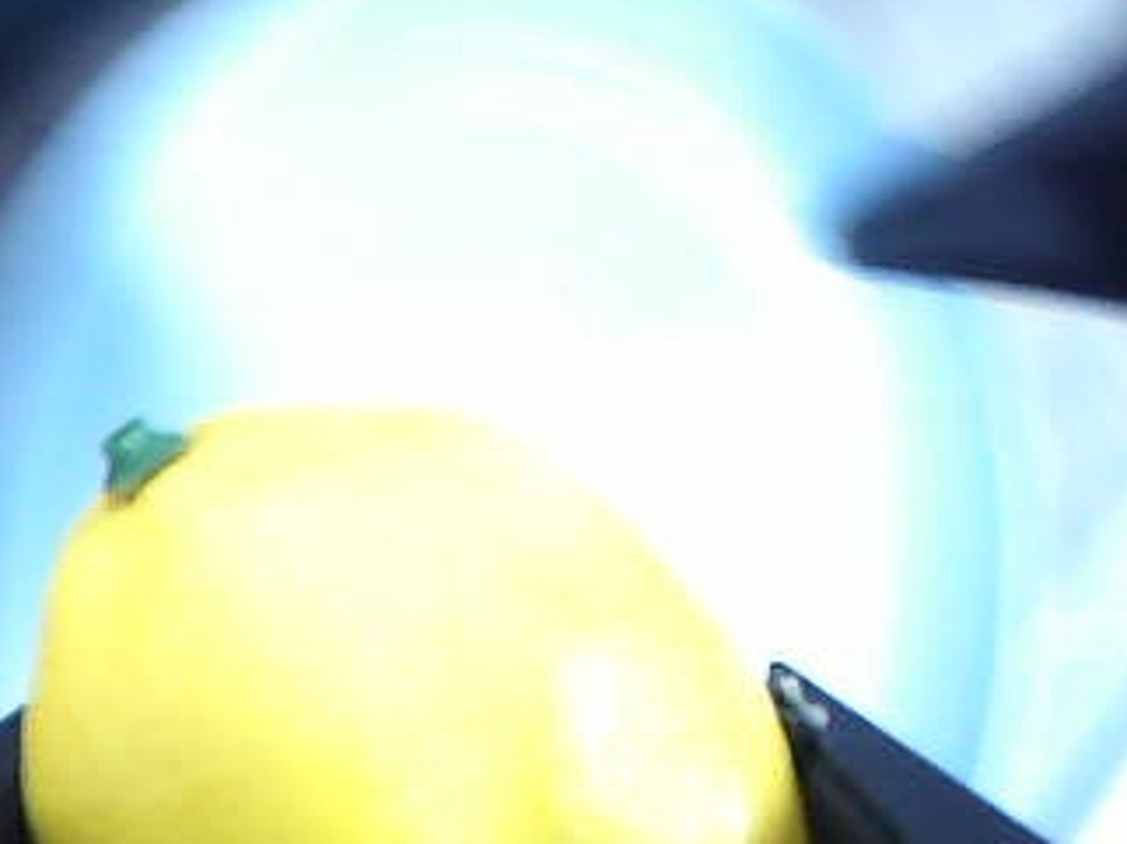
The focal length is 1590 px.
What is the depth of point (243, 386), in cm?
33.1
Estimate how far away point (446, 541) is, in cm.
10.2
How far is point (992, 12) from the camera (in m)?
0.467
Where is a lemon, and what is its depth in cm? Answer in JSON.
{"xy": [411, 782], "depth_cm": 9.3}
